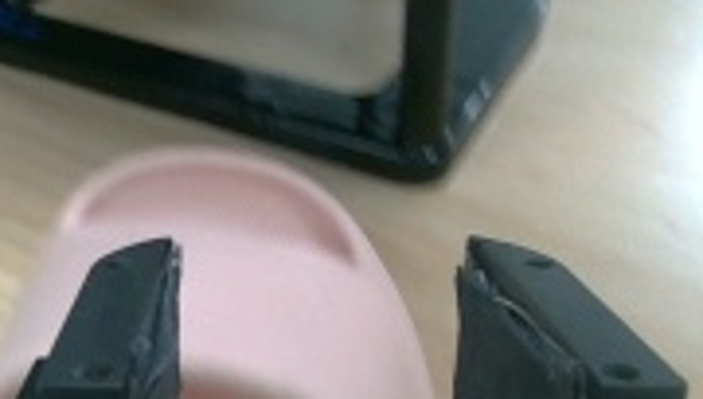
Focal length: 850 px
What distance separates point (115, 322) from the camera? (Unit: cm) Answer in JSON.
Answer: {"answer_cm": 7.9}
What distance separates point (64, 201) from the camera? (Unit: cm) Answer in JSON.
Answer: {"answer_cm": 29.9}
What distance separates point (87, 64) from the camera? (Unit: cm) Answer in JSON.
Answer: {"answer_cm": 34.9}
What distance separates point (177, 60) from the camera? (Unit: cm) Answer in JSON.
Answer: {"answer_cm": 34.9}
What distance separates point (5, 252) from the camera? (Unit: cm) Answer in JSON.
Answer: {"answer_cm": 27.9}
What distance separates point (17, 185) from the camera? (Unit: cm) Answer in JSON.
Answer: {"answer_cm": 30.7}
